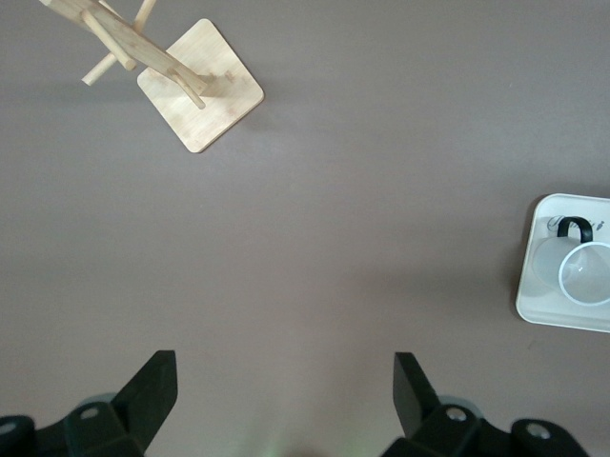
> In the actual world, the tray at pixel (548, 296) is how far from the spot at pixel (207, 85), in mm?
Approx. 673 mm
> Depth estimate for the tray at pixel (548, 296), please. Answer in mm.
Approx. 619 mm
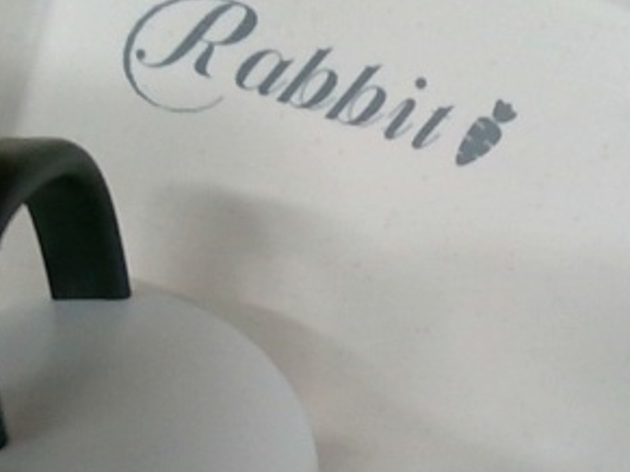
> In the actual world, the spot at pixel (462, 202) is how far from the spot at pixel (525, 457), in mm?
Approx. 63 mm
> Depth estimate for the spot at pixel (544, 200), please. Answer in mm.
Approx. 185 mm
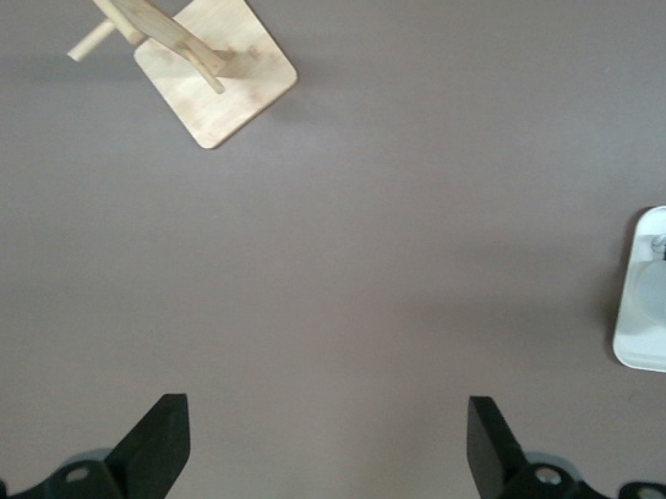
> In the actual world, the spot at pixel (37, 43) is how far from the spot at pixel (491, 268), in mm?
Approx. 687 mm
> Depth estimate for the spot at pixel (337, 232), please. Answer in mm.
Approx. 647 mm
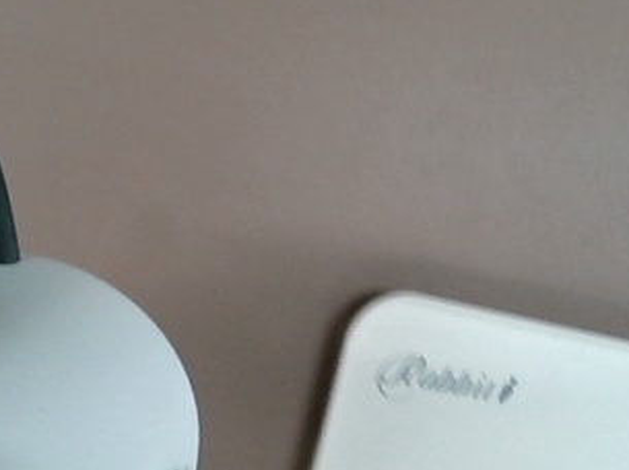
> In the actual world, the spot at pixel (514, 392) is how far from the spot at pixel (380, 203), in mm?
Approx. 140 mm
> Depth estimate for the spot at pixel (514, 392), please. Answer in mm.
Approx. 485 mm
